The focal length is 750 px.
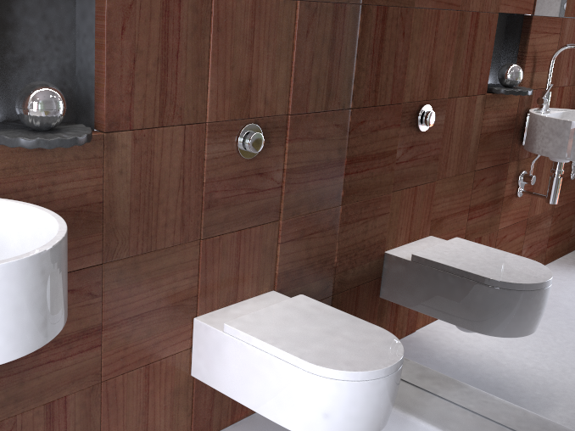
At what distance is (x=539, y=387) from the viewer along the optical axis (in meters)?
2.11

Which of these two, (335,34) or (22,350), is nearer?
(22,350)

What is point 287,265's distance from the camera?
2323 mm

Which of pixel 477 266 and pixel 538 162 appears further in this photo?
pixel 477 266

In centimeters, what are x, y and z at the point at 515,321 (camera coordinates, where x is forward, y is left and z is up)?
(213, -63, -29)

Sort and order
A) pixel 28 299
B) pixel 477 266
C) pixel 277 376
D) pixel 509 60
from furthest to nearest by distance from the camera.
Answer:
pixel 477 266, pixel 509 60, pixel 277 376, pixel 28 299

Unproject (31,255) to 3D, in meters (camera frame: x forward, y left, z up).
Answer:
(1.16, 0.40, -0.06)

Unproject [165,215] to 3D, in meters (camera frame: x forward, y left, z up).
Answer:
(1.90, 0.31, 0.00)

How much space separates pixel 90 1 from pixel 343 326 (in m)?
1.05

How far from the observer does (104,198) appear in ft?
5.72

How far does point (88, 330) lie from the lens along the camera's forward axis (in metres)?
1.80

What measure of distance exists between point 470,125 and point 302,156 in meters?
0.49

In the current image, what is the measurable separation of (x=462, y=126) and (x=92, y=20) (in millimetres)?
1057

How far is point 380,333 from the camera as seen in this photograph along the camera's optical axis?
2.01m

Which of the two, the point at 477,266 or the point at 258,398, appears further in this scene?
the point at 477,266

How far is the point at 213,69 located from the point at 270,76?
0.22 meters

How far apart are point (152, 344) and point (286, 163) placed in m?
0.65

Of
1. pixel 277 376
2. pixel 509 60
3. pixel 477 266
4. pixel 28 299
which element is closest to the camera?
pixel 28 299

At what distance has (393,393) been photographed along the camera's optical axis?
6.19 feet

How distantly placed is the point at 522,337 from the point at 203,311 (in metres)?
0.89

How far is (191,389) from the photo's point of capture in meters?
2.14

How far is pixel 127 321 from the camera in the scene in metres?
1.89

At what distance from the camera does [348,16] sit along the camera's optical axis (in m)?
2.25
